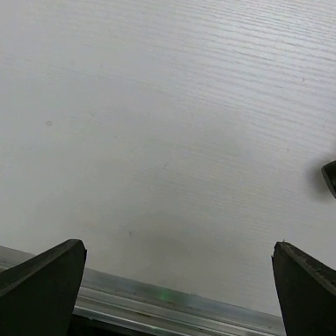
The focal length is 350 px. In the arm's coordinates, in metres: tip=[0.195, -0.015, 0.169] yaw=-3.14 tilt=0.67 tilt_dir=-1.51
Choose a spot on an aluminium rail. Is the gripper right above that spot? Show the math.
Aluminium rail: at (178, 303)
Going straight down, the gripper lands at: (193, 190)
Gap right in the picture: about -0.015 m
Gap up in the picture: about -0.115 m
Picture right, in the arm's axes = (cos(yaw), sin(yaw)) = (cos(-3.14), sin(-3.14)) = (-1.000, -0.002)
Picture up, in the arm's axes = (-sin(yaw), cos(yaw)) = (0.002, -1.000)
Move = gap right * picture right + gap up * picture up = -0.015 * (-1.000, -0.002) + (-0.115) * (0.002, -1.000) = (0.015, 0.115) m
Target = tip + move = (0.195, -0.015) + (0.015, 0.115) = (0.210, 0.100) m
Distance to move = sqrt(0.015^2 + 0.115^2) = 0.116 m
Lined up (within 0.02 m)? 0.116 >= 0.02, so no
